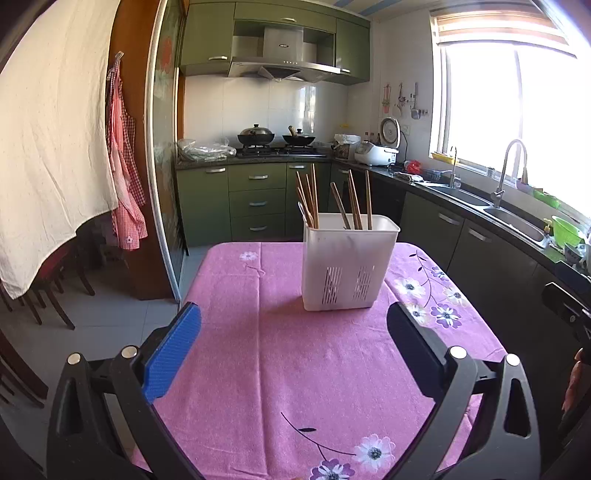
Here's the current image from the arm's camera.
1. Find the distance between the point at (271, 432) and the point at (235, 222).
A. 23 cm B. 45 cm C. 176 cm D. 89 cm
C
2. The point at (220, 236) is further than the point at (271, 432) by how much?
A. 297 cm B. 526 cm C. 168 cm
C
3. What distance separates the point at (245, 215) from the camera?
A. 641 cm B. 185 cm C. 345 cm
B
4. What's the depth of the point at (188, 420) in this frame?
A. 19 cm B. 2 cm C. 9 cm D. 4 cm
A
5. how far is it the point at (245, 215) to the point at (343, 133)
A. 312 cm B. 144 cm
B
